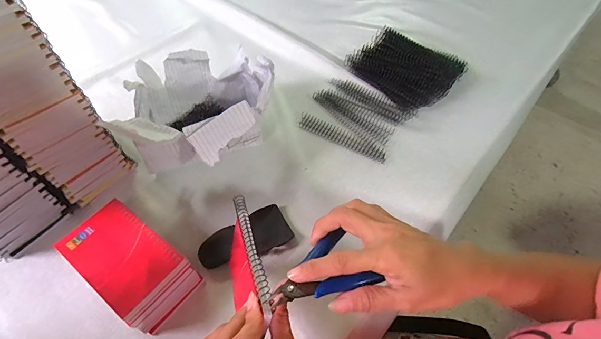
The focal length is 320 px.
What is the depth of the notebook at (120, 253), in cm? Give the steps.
Edge pixels: (64, 236), (144, 306)
Real size ≈ 12.1 cm
Apparent size = √((144 − 64)² + (306 − 236)²) = 106 px
Distance = focal length × real size ÷ apparent size = 320 × 12.1 ÷ 106 = 36.5 cm
